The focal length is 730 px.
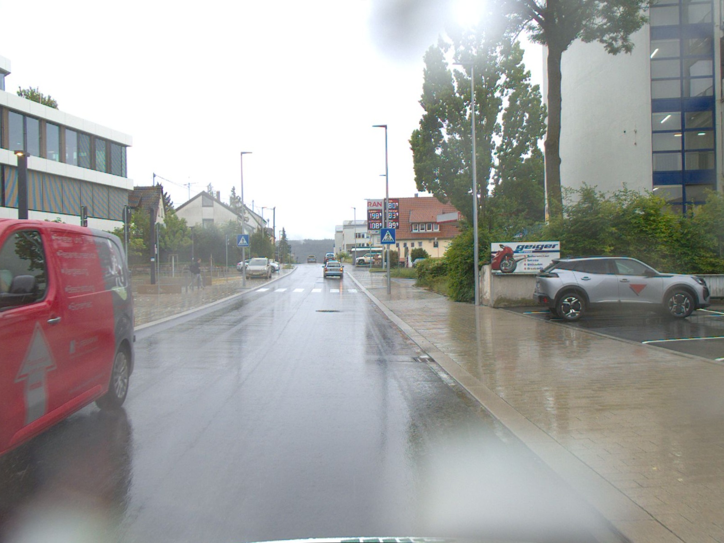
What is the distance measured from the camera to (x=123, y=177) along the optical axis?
71984 millimetres

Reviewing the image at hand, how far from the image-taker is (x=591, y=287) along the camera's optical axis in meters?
18.2

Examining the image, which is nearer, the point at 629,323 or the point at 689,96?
the point at 629,323

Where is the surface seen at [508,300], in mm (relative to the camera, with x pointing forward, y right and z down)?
(24086, 4841, 922)

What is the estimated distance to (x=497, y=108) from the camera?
130 ft

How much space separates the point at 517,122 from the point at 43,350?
117ft

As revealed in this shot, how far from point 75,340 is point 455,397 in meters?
4.36

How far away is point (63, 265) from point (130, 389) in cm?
199

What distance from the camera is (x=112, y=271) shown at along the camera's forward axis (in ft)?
24.5

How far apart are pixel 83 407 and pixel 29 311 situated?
127 cm

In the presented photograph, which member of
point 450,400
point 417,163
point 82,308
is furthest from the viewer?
point 417,163

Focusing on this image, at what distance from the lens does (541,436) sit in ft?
22.0

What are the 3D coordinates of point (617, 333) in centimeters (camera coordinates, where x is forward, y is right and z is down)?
(1475, 516, 119)

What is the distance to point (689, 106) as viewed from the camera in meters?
31.5

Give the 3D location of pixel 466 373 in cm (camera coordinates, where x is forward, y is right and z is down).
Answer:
(1030, 147, 137)

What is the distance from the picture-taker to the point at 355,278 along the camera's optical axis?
1423 inches

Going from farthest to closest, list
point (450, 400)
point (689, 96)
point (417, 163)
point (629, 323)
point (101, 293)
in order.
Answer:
point (417, 163) > point (689, 96) > point (629, 323) > point (450, 400) > point (101, 293)

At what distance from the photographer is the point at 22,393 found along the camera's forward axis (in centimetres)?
520

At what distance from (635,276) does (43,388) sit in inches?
610

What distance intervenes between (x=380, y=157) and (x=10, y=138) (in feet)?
116

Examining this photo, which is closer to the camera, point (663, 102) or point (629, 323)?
point (629, 323)

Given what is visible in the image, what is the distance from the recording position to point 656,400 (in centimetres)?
799

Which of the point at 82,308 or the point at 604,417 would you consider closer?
the point at 82,308
